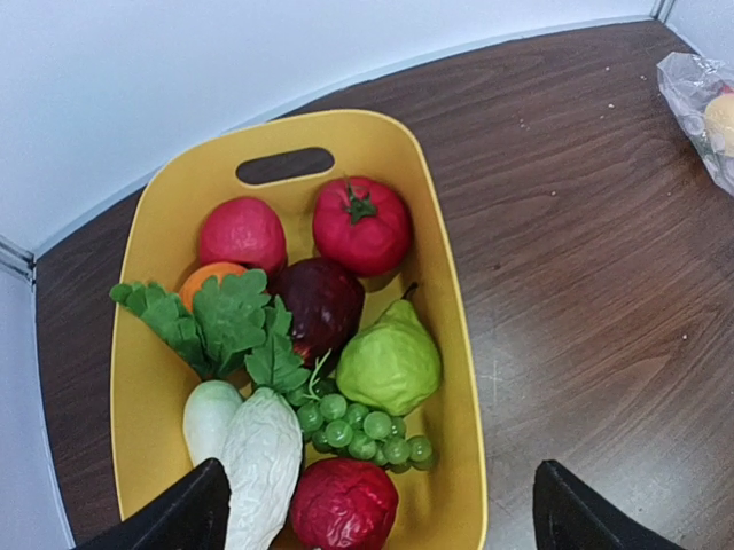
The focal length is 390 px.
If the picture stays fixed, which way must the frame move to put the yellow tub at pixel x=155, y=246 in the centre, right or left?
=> Left.
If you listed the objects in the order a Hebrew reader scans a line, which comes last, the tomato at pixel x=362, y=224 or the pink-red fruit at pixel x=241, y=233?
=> The pink-red fruit.
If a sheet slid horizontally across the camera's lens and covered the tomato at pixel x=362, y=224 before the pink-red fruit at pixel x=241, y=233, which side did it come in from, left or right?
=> Right.
